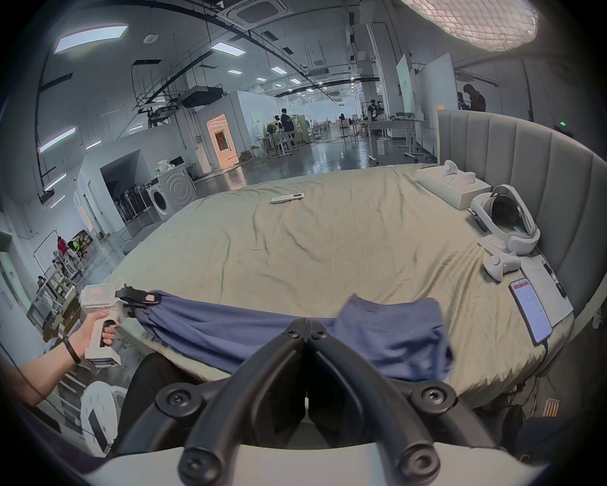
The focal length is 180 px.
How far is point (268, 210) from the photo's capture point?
2.581 ft

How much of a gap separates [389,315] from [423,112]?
417.7 cm

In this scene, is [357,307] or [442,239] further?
[442,239]

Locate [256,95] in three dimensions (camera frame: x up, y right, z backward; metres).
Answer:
(5.926, -1.906, -5.733)

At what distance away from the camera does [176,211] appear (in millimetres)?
2402

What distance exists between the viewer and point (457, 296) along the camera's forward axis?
0.891 ft

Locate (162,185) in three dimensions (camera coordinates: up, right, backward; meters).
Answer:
(0.845, -2.084, -2.133)

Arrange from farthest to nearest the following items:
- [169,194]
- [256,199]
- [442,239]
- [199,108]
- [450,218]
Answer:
[199,108], [169,194], [256,199], [450,218], [442,239]

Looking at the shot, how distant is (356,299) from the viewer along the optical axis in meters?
0.341

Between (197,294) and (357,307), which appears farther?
(197,294)

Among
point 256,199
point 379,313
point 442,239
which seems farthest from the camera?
point 256,199

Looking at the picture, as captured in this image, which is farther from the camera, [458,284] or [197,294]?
[197,294]

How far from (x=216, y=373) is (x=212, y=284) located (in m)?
0.255

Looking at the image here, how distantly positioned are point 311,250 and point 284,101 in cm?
769.9

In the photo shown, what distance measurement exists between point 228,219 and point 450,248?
85.4 centimetres

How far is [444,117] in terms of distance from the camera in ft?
2.152

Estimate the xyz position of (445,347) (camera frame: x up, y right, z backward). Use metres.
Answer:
(-0.152, 0.206, -0.188)

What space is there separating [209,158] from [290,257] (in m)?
8.287

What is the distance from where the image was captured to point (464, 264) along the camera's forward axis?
322 millimetres

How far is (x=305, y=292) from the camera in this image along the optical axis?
385mm

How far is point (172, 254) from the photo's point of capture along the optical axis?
68.2 centimetres

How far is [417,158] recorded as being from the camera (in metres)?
2.736

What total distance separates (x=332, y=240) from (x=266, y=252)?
0.192 metres
